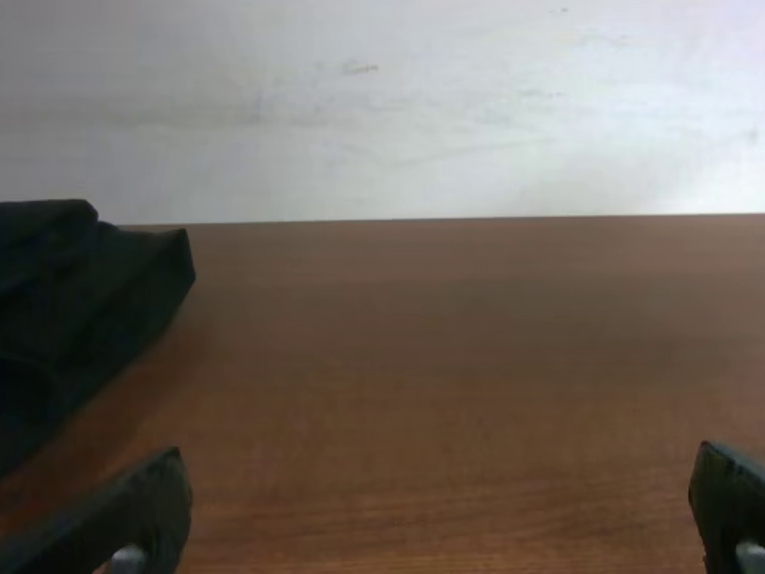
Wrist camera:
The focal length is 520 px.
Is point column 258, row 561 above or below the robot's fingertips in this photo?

Below.

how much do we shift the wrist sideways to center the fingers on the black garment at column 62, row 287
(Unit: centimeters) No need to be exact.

Left 24 centimeters.

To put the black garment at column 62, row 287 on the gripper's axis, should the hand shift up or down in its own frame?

Down.

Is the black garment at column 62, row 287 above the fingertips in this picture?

Yes.

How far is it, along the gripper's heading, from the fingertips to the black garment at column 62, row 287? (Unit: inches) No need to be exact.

9 inches.

